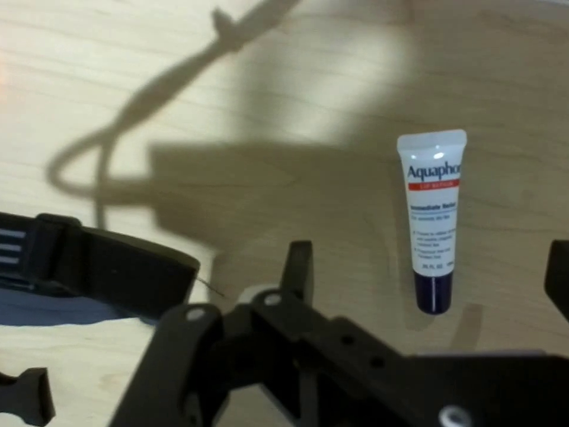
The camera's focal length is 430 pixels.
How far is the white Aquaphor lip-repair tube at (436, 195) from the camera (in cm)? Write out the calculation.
True size: about 8.4 cm
Endpoints: (430, 132), (448, 308)
Apparent size = sqrt((448 - 430)^2 + (308 - 132)^2) = 177 px
Depth = focal length * true size / apparent size = 430 * 8.4 / 177 = 20.4 cm
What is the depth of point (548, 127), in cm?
18.8
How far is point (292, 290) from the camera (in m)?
0.12
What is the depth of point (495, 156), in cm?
19.4
